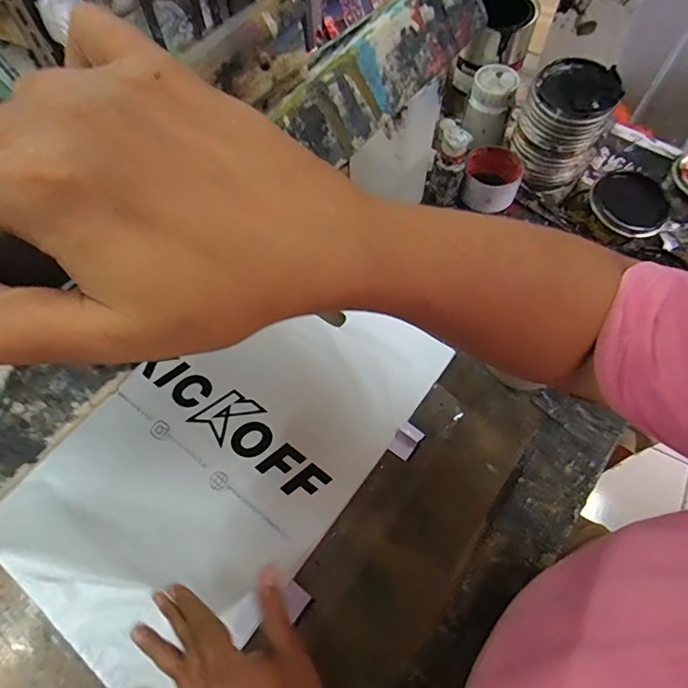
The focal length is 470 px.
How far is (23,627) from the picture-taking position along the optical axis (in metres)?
0.476

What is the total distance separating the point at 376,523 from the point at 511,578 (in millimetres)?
146

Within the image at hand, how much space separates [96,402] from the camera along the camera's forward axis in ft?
0.553

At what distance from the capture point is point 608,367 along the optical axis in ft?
0.913

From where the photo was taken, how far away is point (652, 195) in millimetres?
652

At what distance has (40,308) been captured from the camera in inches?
5.43

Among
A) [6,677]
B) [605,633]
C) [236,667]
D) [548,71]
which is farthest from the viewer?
[548,71]

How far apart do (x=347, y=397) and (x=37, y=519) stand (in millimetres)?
349

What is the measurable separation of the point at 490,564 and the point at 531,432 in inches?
6.07

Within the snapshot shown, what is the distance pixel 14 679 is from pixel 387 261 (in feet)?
1.863

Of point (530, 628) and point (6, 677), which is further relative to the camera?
point (6, 677)

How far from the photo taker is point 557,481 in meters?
0.520

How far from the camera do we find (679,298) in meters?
0.256

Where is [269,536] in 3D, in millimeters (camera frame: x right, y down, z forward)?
(-81, 209, 505)

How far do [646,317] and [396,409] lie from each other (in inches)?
12.58

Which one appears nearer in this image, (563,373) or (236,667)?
(563,373)

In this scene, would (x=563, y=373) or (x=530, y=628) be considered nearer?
(x=563, y=373)

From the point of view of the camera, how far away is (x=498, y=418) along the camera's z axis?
0.553 metres

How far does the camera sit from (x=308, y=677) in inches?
14.25

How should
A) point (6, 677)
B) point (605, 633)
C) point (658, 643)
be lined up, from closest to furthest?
point (658, 643) → point (605, 633) → point (6, 677)

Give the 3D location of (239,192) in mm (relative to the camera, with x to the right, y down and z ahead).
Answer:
(-34, -50, 153)

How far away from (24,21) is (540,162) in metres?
1.141

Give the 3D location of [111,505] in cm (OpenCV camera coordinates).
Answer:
(-25.0, 17.4, 50.1)
